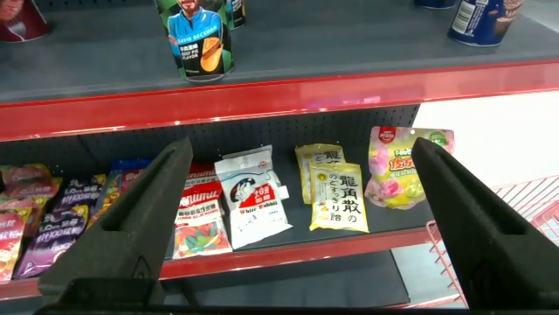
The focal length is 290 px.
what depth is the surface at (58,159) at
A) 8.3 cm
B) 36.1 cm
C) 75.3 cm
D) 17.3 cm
C
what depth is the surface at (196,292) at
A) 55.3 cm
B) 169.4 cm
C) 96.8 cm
C
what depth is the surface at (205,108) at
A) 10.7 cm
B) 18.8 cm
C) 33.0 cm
C
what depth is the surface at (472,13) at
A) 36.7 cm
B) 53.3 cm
A
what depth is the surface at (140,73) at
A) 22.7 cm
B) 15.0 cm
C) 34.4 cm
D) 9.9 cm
C
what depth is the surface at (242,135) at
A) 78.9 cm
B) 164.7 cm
A
